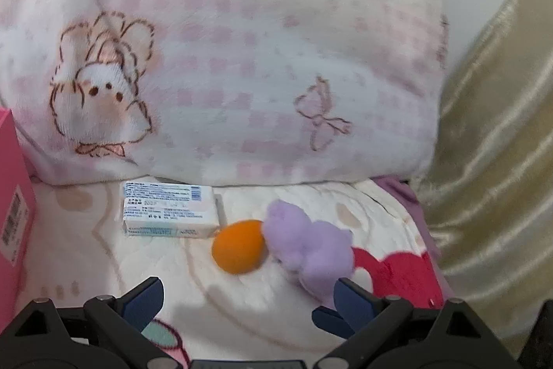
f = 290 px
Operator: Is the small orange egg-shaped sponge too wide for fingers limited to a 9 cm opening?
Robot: No.
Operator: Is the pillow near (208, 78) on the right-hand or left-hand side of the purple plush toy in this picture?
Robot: Left.
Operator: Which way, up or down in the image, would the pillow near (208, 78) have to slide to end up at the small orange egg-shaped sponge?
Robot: Down.
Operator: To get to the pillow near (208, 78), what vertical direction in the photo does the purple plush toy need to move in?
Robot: Up.
